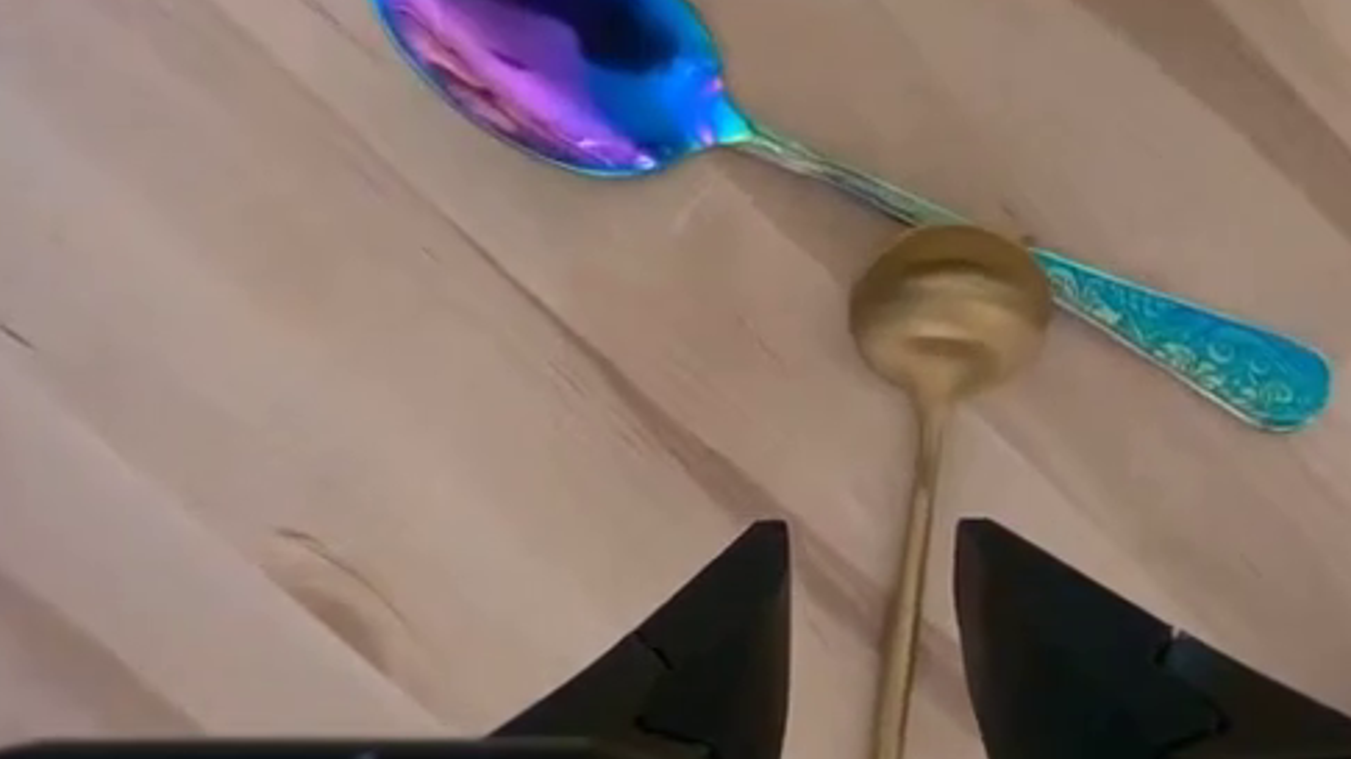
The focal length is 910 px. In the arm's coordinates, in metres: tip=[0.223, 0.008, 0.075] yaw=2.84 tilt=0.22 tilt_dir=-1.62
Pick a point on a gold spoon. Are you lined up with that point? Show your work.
Gold spoon: at (943, 318)
Where the gripper would land: (872, 427)
Offset right in the image ≈ 0.014 m
Offset up in the image ≈ 0.023 m
Image right, in the arm's axes = (cos(yaw), sin(yaw)) = (cos(2.84), sin(2.84)) = (-0.955, 0.297)
Image up, in the arm's axes = (-sin(yaw), cos(yaw)) = (-0.297, -0.955)
Move = offset right × image right + offset up × image up = 0.014 × (-0.955, 0.297) + 0.023 × (-0.297, -0.955) = (-0.020, -0.018) m
Target = tip + move = (0.223, 0.008) + (-0.020, -0.018) = (0.203, -0.010) m
Distance to move = √((-0.020)² + (-0.018)²) = 0.027 m
Lined up (within 0.02 m)? 0.027 ≥ 0.02, so no
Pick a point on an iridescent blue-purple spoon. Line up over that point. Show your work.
Iridescent blue-purple spoon: at (549, 37)
Where the gripper would land: (872, 427)
Offset right in the image ≈ -0.060 m
Offset up in the image ≈ 0.076 m
Image right, in the arm's axes = (cos(yaw), sin(yaw)) = (cos(2.84), sin(2.84)) = (-0.955, 0.297)
Image up, in the arm's axes = (-sin(yaw), cos(yaw)) = (-0.297, -0.955)
Move = offset right × image right + offset up × image up = -0.060 × (-0.955, 0.297) + 0.076 × (-0.297, -0.955) = (0.035, -0.090) m
Target = tip + move = (0.223, 0.008) + (0.035, -0.090) = (0.258, -0.082) m
Distance to move = √(0.035² + (-0.090)²) = 0.097 m
Lined up before moving (within 0.02 m)? 0.097 ≥ 0.02, so no
